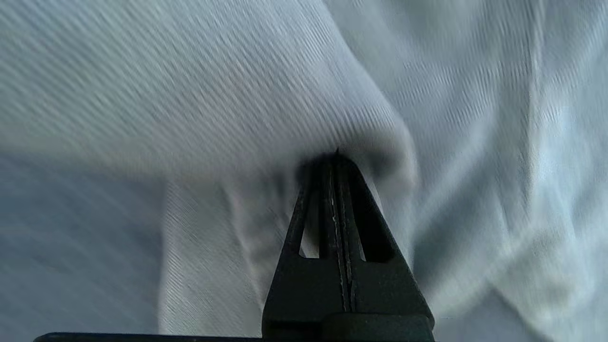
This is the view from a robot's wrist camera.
Check whether the distance from the camera to pixel (94, 246) exceeds 6 centimeters.
Options: No | Yes
=> Yes
i need the depth for pixel (105, 200)
Options: 5.7 centimeters | 8.2 centimeters | 11.8 centimeters | 16.8 centimeters
=> 11.8 centimeters
Now find how far pixel (220, 259) is from pixel (468, 140).
Options: 11.5 centimeters | 6.7 centimeters
=> 11.5 centimeters
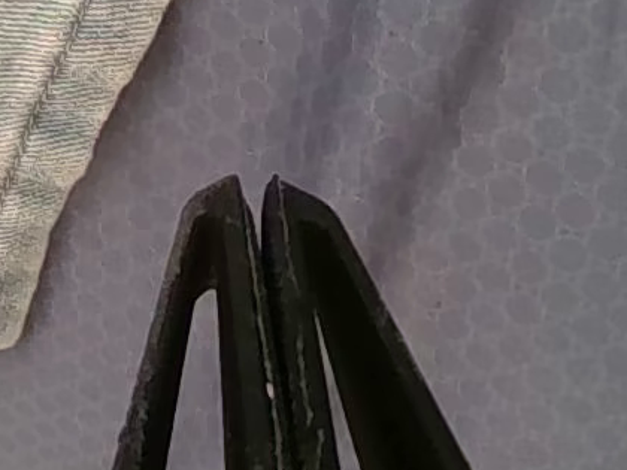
Check whether the distance from the camera to pixel (166, 203) exceeds 10 centimeters.
Options: Yes | No
=> Yes
i need the depth for pixel (584, 181)
Options: 18.1 centimeters | 29.0 centimeters | 46.4 centimeters
=> 18.1 centimeters
Now find how far pixel (324, 154) is from pixel (356, 187). (Unit: centimeters)
=> 0.9 centimeters
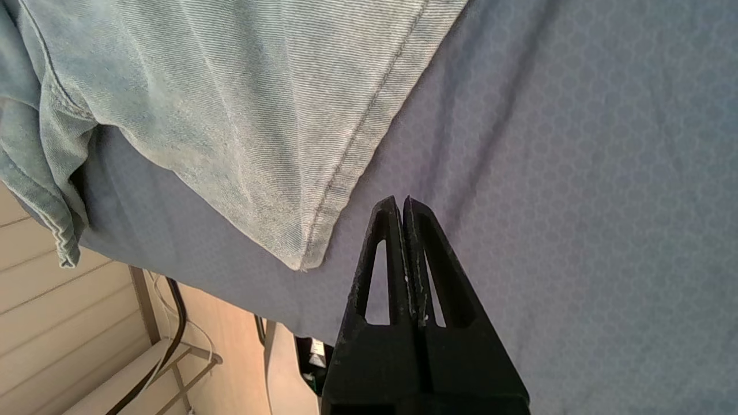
Check whether the distance from the camera to pixel (467, 214) exceeds 10 centimeters.
Options: Yes | No
=> Yes
i need the depth for pixel (64, 163)
Options: 59.4 centimeters | 31.8 centimeters
=> 31.8 centimeters
Now find how far pixel (528, 112) is from pixel (467, 214).
Options: 11.1 centimeters | 6.2 centimeters | 2.0 centimeters | 3.5 centimeters
=> 6.2 centimeters
